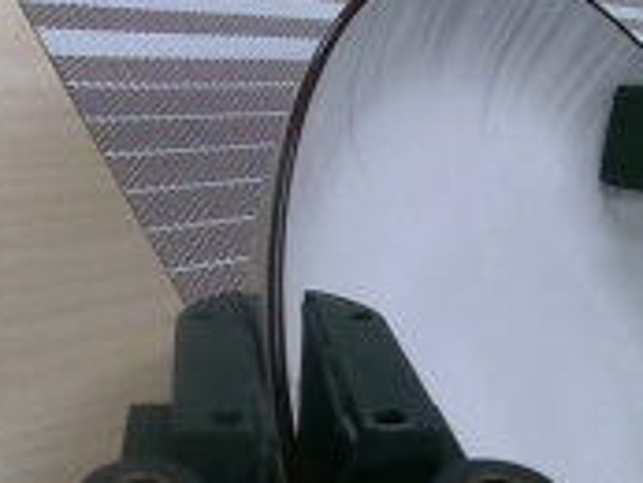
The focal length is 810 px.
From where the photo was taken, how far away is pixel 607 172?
0.208m

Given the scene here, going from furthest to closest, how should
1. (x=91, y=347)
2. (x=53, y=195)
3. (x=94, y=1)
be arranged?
(x=94, y=1) → (x=53, y=195) → (x=91, y=347)

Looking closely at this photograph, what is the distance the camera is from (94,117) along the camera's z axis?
21.8 cm

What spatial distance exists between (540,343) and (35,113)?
0.139 metres

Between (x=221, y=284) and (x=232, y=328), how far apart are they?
106 millimetres

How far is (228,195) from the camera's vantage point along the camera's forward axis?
22.7 centimetres

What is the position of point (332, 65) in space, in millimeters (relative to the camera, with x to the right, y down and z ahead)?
(1, -33, 159)

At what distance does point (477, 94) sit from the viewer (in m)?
0.193

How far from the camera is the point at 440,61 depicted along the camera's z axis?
0.601 ft

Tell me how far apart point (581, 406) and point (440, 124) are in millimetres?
78

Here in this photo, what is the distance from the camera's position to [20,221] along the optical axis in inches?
7.16

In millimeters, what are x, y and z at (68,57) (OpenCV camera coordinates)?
(-72, -53, 227)

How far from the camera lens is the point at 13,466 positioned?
144 mm

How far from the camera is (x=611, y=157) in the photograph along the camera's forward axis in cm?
20.7

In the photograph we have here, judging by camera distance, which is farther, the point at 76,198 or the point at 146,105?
the point at 146,105

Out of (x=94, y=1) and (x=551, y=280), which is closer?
(x=551, y=280)

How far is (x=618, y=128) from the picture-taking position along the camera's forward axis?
8.04 inches

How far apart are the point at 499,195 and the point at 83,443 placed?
0.364 ft

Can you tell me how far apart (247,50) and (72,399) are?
0.510ft

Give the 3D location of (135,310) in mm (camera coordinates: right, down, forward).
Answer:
(-43, 16, 184)

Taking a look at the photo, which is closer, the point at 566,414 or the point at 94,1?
the point at 566,414

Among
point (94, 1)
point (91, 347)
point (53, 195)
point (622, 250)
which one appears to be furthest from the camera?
point (94, 1)

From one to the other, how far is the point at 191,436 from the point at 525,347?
137 mm
